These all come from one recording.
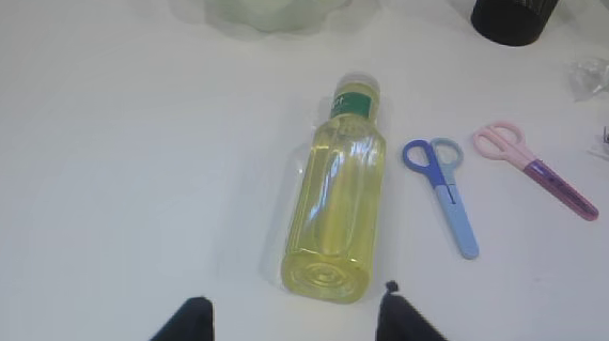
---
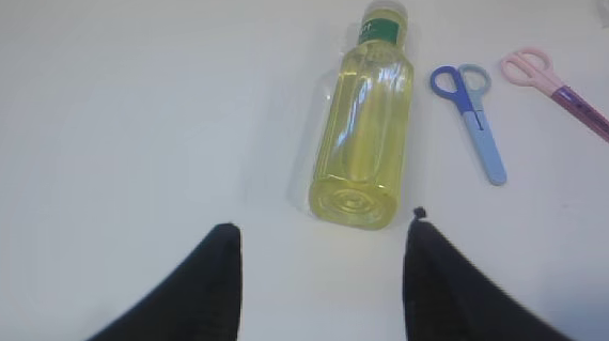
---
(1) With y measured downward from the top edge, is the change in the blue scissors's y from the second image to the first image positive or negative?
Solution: Positive
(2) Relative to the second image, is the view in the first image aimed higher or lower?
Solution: Higher
